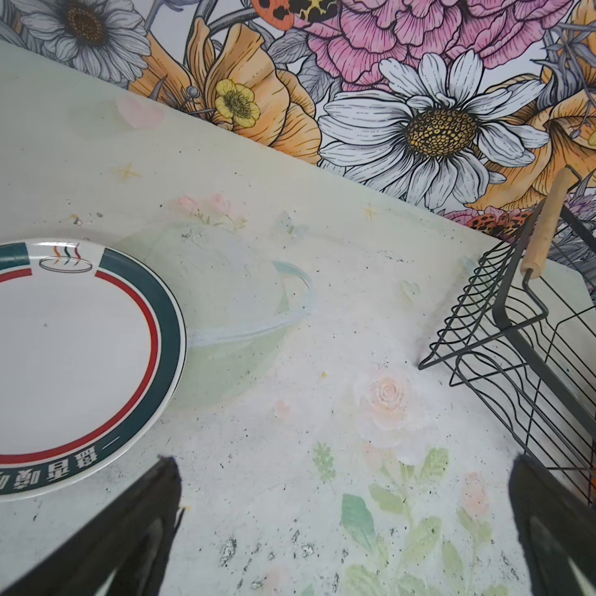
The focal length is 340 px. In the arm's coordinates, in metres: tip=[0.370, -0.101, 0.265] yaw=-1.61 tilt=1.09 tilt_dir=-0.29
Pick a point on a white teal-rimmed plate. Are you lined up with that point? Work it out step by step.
White teal-rimmed plate: at (32, 361)
Where the gripper would land if lowered straight down: (214, 505)
Offset right in the picture ≈ -0.149 m
Offset up in the picture ≈ 0.083 m
Picture right, in the arm's axes = (cos(yaw), sin(yaw)) = (cos(-1.61), sin(-1.61)) = (-0.039, -0.999)
Picture up, in the arm's axes = (-sin(yaw), cos(yaw)) = (0.999, -0.039)
Move = offset right · picture right + offset up · picture up = -0.149 · (-0.039, -0.999) + 0.083 · (0.999, -0.039) = (0.089, 0.146) m
New position = tip + move = (0.370, -0.101) + (0.089, 0.146) = (0.459, 0.045) m
Length of the move = √(0.089² + 0.146²) = 0.171 m
Lined up (within 0.02 m)? 0.171 ≥ 0.02, so no
